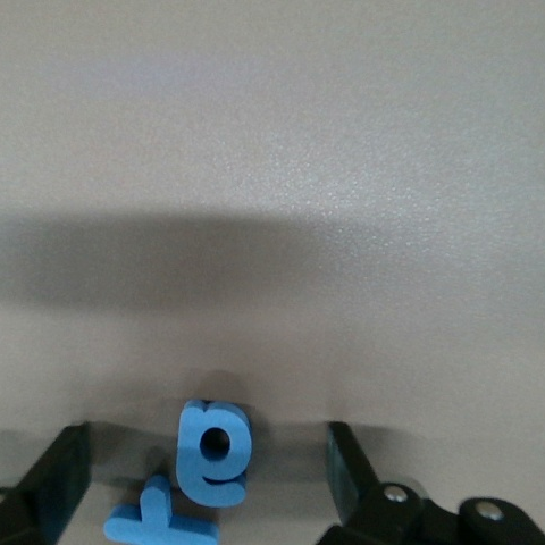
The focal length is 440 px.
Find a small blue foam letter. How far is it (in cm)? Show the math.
Location: (212, 479)
Opposite edges: (210, 506), (218, 402)
Size in the image = √((218 - 210)² + (506 - 402)²) = 104 px
Physical size ≈ 3.4 cm
Depth = focal length × physical size / size in the image = 440 × 3.4 / 104 = 14.4 cm
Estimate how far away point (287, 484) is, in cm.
14.6
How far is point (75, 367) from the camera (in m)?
0.145
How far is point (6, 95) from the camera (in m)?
0.137
